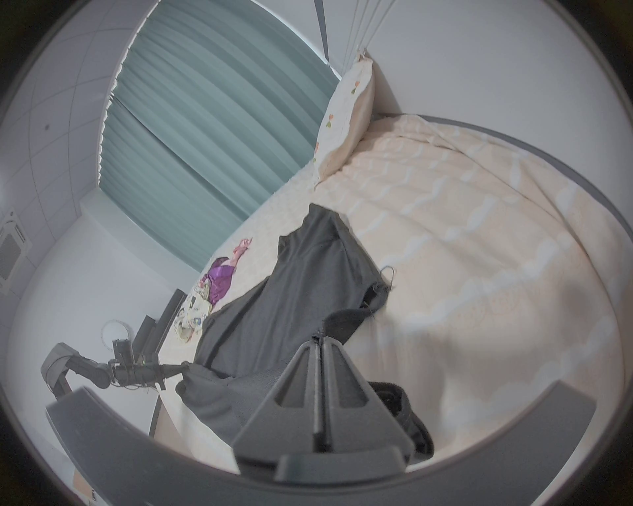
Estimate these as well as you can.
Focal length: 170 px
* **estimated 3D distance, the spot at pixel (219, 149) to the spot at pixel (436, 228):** 182 cm.
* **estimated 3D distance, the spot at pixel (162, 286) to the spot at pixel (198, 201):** 167 cm.
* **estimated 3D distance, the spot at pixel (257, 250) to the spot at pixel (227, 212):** 150 cm.
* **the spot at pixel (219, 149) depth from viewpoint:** 132 cm.
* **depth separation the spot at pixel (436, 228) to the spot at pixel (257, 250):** 42 cm.
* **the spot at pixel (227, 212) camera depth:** 177 cm.
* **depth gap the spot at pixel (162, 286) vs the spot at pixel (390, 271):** 197 cm.
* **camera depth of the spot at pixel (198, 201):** 167 cm.
